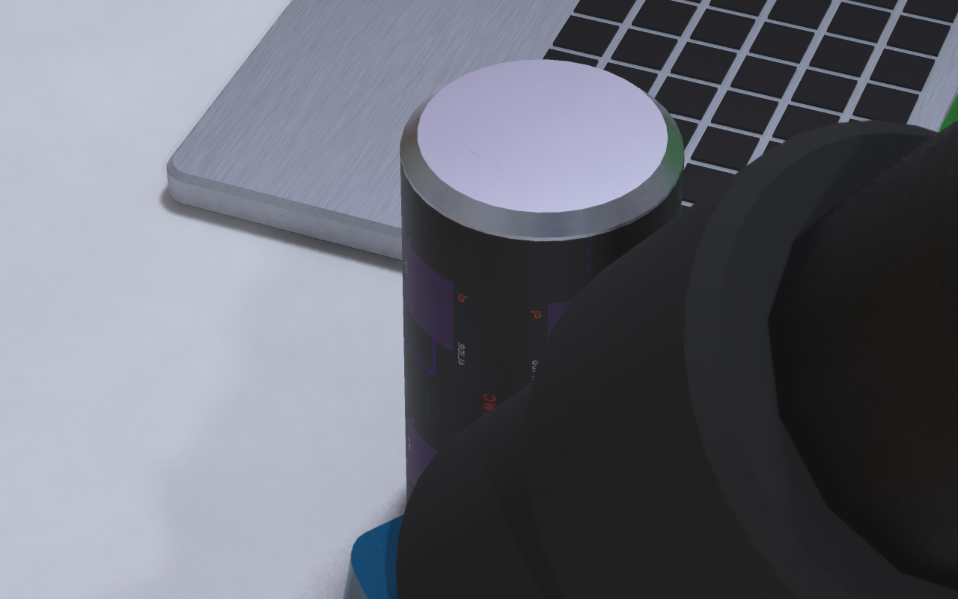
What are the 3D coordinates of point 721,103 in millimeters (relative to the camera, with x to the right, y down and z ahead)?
(72, -58, 850)

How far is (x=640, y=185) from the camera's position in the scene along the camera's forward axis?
0.65 m

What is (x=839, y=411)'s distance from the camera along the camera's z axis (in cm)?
33.1

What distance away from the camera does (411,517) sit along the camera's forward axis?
42.1cm

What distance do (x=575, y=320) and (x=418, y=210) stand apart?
0.920 ft

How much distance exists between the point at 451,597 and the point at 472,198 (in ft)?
0.80

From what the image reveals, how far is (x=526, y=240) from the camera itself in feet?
2.09

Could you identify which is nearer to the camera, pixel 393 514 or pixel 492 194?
pixel 492 194

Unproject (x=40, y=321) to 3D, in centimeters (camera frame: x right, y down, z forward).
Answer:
(-12.2, 0.6, 79.4)

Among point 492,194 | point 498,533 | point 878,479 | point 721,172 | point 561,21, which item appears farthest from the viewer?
point 561,21

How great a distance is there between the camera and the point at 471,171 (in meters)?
0.65

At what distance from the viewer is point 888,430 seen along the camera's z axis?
0.33 m

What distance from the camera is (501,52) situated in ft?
2.86

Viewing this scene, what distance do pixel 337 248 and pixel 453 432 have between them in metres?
0.14

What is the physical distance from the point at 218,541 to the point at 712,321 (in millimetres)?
405

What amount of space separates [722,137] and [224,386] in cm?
17.0

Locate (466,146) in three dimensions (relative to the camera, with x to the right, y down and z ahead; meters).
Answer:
(-0.003, -0.035, 0.656)

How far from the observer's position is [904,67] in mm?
864

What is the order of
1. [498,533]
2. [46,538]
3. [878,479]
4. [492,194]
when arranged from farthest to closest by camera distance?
[46,538] → [492,194] → [498,533] → [878,479]

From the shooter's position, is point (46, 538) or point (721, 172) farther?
point (721, 172)

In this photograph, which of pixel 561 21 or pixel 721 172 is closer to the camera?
pixel 721 172

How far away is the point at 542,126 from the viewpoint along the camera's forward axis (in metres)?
0.66

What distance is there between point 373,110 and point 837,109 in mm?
138
